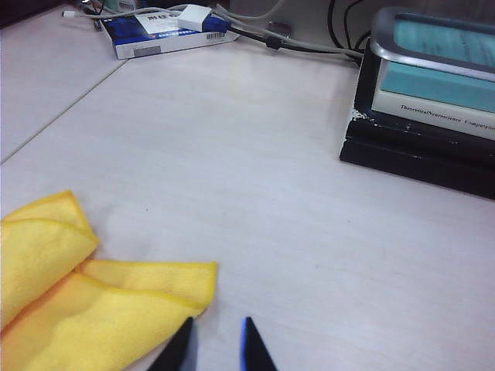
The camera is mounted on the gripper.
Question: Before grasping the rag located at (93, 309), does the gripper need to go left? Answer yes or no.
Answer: Yes.

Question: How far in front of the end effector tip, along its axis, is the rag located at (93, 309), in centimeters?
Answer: 9.5 centimeters ahead.

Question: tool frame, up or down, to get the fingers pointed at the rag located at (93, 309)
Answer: It's down in the gripper's frame.

